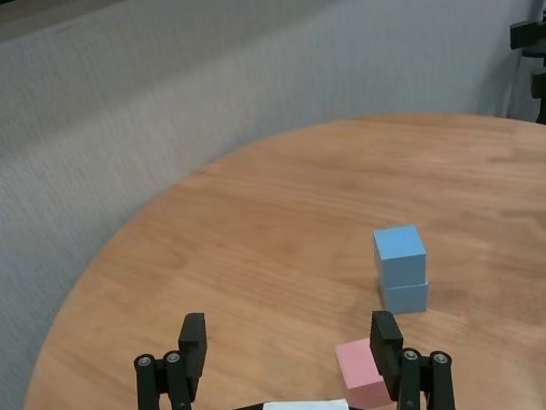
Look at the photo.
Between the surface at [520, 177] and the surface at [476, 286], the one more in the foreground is the surface at [476, 286].
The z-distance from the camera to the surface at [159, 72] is 45 cm.
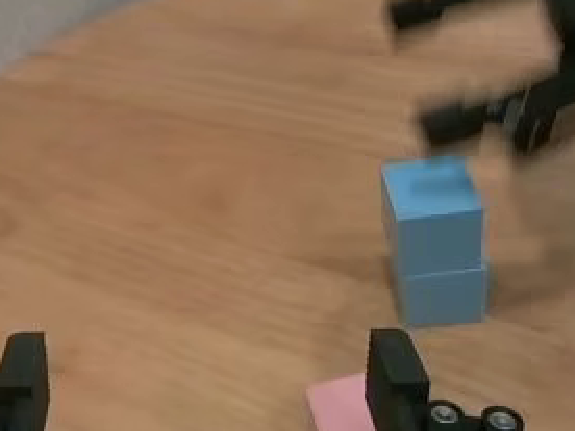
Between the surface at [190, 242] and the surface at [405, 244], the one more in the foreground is the surface at [405, 244].
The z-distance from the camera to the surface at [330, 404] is 28 cm.
